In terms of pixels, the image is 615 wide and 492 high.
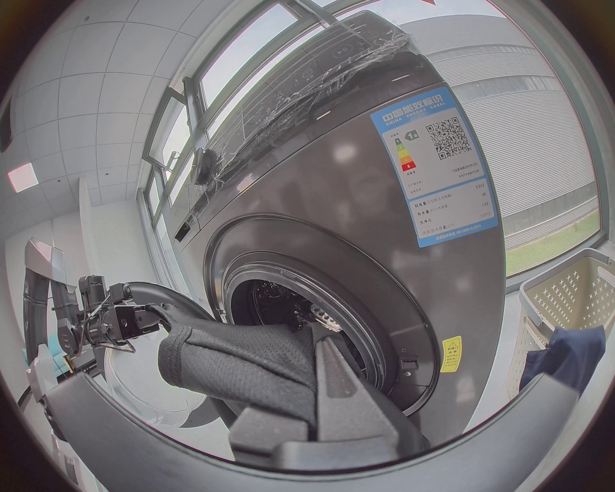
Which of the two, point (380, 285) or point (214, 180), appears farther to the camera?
point (214, 180)

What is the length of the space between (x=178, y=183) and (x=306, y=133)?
2.518m

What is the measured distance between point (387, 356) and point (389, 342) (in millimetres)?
22

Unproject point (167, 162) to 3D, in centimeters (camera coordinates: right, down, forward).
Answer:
(-195.2, -115.7, 171.3)

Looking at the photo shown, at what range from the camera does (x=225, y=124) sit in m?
0.181

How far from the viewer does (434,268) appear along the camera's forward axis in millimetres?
110

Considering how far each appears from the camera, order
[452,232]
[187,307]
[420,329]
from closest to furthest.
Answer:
[452,232], [420,329], [187,307]

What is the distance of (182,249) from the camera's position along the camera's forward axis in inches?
14.24

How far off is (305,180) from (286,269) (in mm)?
105

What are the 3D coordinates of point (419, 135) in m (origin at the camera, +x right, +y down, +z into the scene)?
(0.079, -0.078, 0.090)

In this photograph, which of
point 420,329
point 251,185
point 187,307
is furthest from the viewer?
point 187,307

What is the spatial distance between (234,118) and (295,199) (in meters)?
0.143

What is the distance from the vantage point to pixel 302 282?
0.187 m

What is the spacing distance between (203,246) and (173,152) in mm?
2305

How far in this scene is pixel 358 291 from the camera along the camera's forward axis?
0.159 m

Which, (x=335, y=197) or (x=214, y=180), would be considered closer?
(x=335, y=197)

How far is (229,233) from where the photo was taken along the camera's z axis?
0.782 ft

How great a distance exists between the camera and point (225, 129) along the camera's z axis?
0.181 metres

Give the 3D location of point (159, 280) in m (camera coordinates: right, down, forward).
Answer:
(-3.239, 0.757, 2.816)

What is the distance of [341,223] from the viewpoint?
14.0 centimetres

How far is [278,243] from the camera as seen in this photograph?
19.6cm

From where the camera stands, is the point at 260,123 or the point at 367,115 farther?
the point at 260,123

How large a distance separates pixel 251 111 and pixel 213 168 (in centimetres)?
9.6
